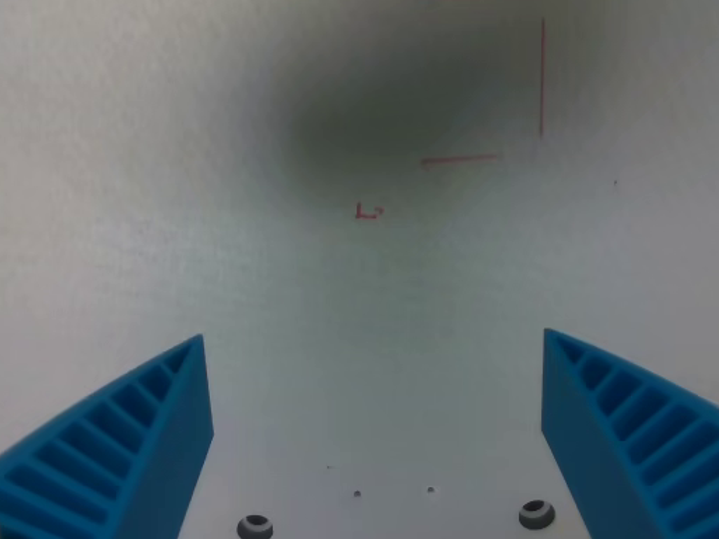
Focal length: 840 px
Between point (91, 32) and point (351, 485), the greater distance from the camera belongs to point (351, 485).
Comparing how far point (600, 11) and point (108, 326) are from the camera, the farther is point (108, 326).
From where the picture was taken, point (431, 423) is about 40 cm away.
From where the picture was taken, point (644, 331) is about 39 cm away.
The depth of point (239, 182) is 36 cm.
